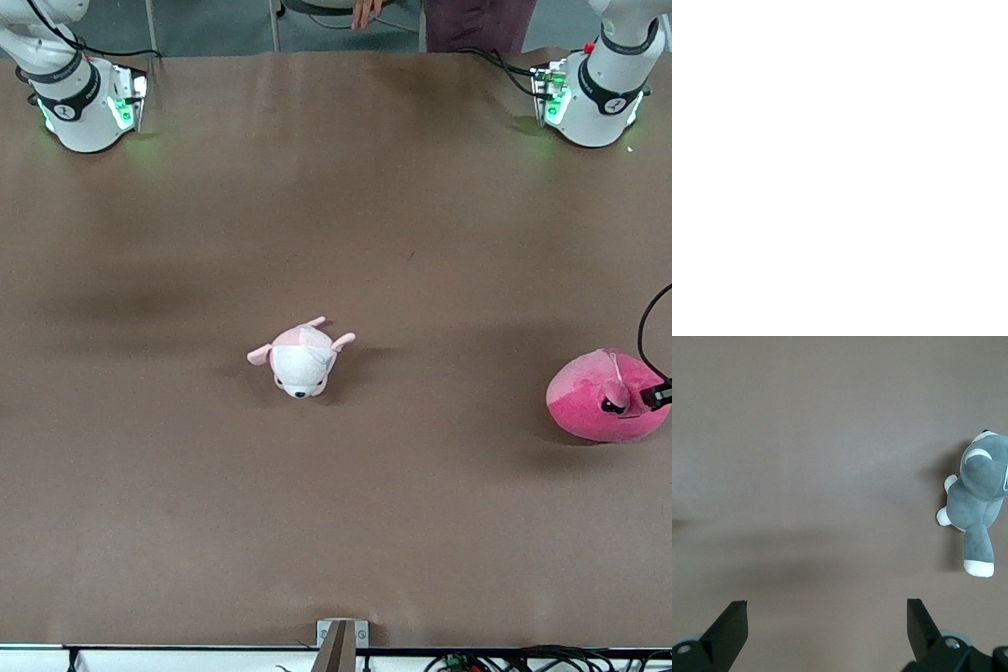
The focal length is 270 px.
For this image, determine the depth of the grey-and-white husky plush at (987, 491). I need it in centimetres. around 46.8cm
For this image, determine the depth of point (795, 496). I need it in centimetres. around 59.5cm
For this image, determine the depth of point (684, 542). I need it in centimetres. around 60.1cm
For this image, determine the depth of point (1005, 428). I need it in centimetres. around 58.6cm
For this image, determine the depth of point (683, 498). I need it in centimetres. around 59.4cm
For this image, determine the depth of point (787, 372). I need it in centimetres. around 57.9cm
